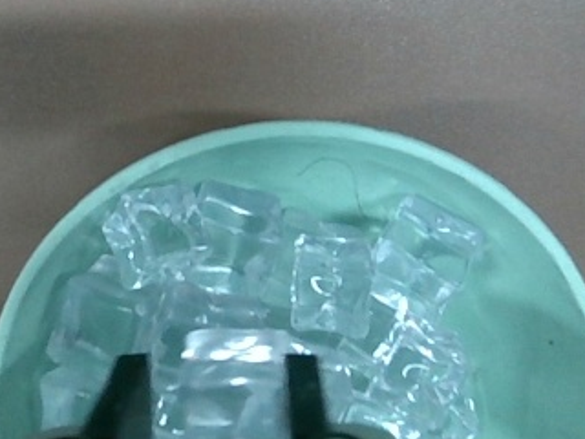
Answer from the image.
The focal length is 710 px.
The ice at (335, 262) has a depth from the camera of 7.1 in.
The green bowl at (525, 317) has a depth from the camera of 6.9 in.
The physical width of the ice at (335, 262) comes out to 0.8 in.
The Euclidean distance from the ice at (335, 262) to the green bowl at (525, 317) measures 1.9 in.
